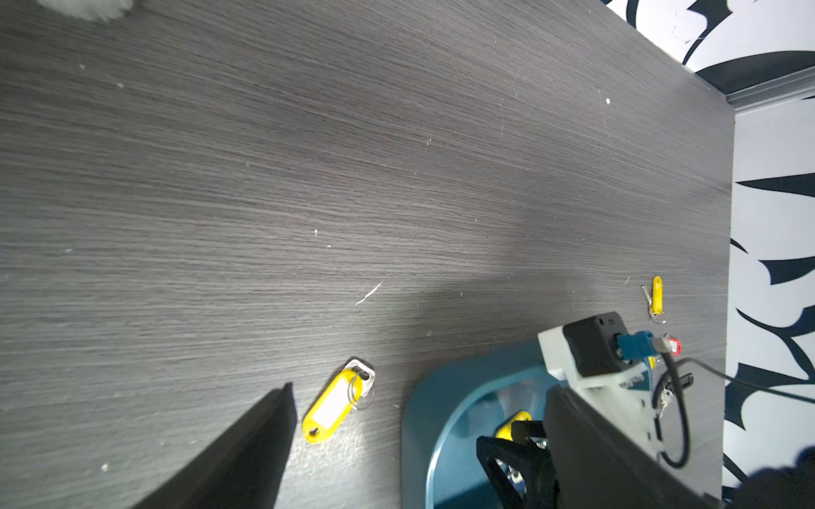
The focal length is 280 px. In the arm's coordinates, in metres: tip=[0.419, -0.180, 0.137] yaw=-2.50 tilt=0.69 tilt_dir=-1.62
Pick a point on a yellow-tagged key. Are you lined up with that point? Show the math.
Yellow-tagged key: pixel (335, 404)
Spot straight below the gripper: (334, 329)
Offset right in the image ≈ 0.000 m
Offset up in the image ≈ -0.048 m
Image right, in the arm's axes = (cos(yaw), sin(yaw)) = (cos(-2.50), sin(-2.50)) = (-0.801, -0.598)
Image up, in the arm's axes = (-sin(yaw), cos(yaw)) = (0.598, -0.801)
Move = offset right · image right + offset up · image up = 0.000 · (-0.801, -0.598) + (-0.048) · (0.598, -0.801) = (-0.029, 0.038) m
New position = tip + move = (0.419, -0.180) + (-0.029, 0.038) = (0.390, -0.142) m
Distance to move = √((-0.029)² + 0.038²) = 0.048 m
Lined up (within 0.02 m)? 0.048 ≥ 0.02, so no
